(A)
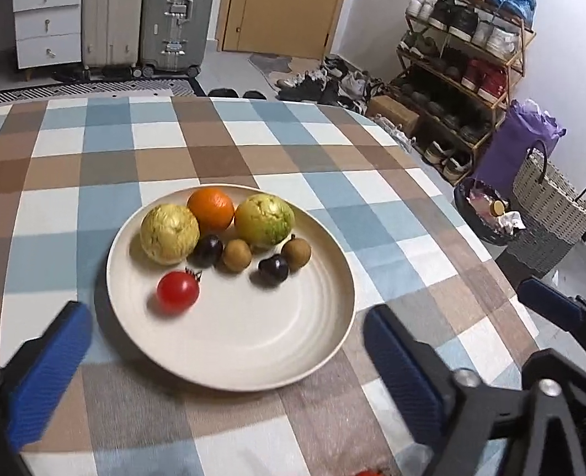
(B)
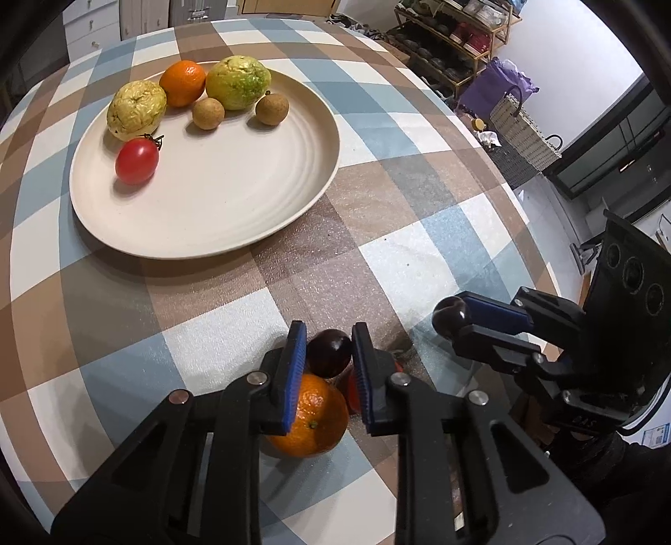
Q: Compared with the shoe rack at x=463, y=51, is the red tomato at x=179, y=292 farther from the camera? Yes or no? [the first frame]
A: No.
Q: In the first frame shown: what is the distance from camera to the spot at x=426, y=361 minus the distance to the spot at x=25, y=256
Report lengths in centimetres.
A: Something like -16.6 centimeters.
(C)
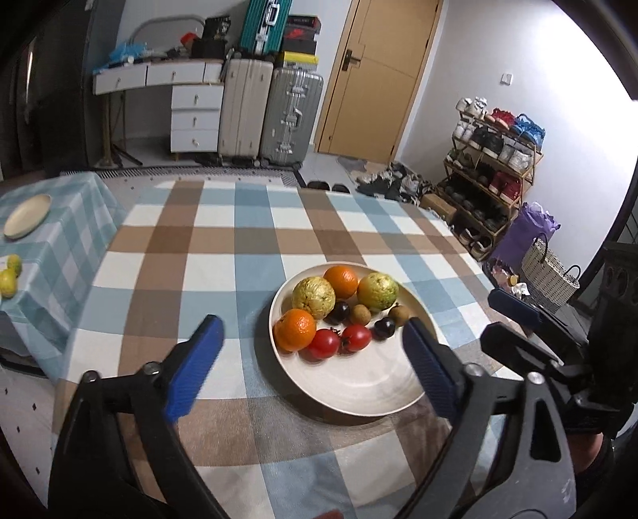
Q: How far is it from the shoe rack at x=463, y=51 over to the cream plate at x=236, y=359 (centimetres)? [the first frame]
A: It's about 206.1 centimeters.
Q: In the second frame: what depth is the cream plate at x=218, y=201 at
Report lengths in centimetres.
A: I'd say 16.7 centimeters.
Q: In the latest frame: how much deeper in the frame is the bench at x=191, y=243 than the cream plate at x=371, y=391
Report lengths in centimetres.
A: I'd say 12.0 centimeters.
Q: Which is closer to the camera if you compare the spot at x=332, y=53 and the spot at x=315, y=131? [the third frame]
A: The nearer one is the spot at x=332, y=53.
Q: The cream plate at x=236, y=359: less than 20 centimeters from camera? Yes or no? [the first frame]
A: No.
